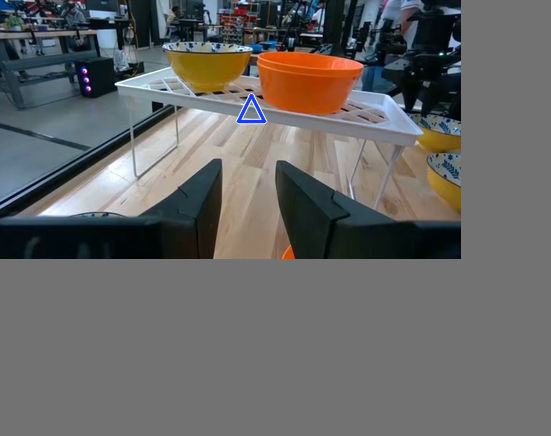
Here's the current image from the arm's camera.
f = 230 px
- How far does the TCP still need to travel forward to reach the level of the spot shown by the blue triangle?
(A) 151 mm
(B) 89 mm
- A
